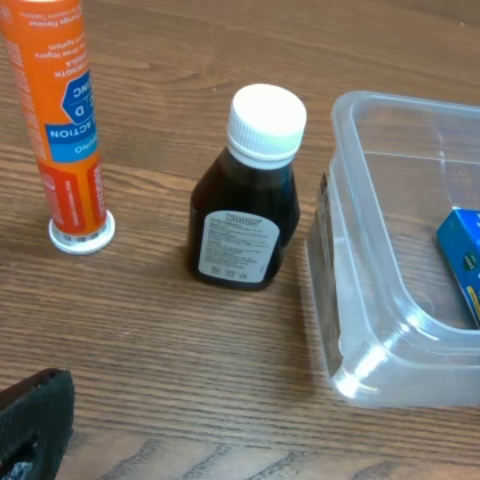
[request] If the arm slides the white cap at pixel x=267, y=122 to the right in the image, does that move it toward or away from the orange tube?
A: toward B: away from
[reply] B: away from
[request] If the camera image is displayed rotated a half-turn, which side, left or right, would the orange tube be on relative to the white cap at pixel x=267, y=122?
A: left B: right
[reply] B: right
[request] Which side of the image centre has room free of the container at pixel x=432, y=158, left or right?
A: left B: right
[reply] A: left
